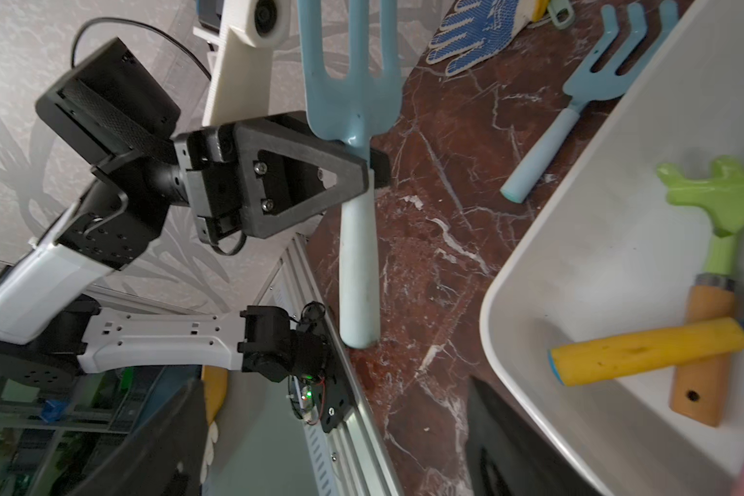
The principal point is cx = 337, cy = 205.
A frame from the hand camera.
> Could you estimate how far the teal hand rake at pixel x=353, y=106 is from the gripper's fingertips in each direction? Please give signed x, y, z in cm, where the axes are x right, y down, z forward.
(1.0, -9.7, 6.8)
